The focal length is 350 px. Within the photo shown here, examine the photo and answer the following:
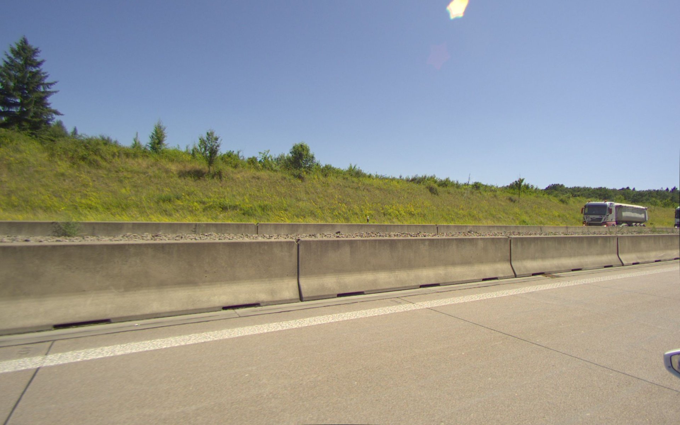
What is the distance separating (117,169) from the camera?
27517mm

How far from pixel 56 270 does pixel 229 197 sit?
25.3 m

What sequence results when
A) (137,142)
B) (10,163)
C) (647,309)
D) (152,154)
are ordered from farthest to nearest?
(137,142) → (152,154) → (10,163) → (647,309)

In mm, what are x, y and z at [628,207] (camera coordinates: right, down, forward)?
(34643, -874, 42285)

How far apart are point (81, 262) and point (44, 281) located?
420 millimetres

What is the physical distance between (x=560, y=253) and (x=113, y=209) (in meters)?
25.6

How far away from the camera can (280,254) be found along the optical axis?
5.92m

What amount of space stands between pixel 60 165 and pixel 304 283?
1115 inches

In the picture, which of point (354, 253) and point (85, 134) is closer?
point (354, 253)

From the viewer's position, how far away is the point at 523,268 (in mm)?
9281

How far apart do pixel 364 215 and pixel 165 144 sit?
1990 cm

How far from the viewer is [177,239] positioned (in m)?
6.17

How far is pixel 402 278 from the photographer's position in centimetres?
721

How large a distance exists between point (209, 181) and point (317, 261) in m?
26.8

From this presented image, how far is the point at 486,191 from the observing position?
54079 mm

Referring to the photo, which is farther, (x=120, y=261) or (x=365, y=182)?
(x=365, y=182)

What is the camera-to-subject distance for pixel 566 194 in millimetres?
73133

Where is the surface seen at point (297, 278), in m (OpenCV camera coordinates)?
(-0.79, 1.06, 6.03)

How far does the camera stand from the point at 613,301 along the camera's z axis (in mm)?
6494

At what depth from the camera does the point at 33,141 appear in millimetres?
26588

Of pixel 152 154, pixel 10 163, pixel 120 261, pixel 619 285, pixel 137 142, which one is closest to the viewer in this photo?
pixel 120 261

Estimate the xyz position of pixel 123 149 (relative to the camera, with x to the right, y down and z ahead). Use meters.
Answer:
(-18.78, -5.35, 29.88)

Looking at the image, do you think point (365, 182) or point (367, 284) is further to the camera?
point (365, 182)
